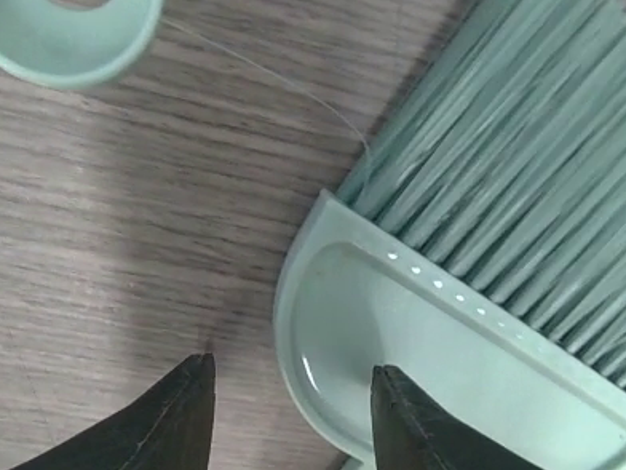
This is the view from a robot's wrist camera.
<question>How far into the scene is the surface at [451, 3], counting from the camera (centimetres)? Number only.</question>
<answer>13.3</answer>
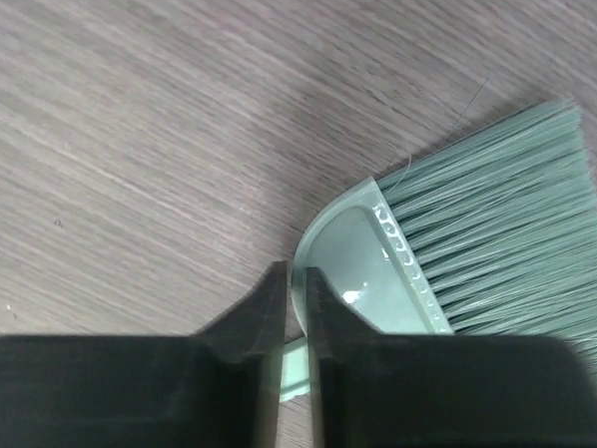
<question>How far into the scene is the brush at [491, 206], counting from the camera (centimetres)? Number only.</question>
<answer>14.0</answer>
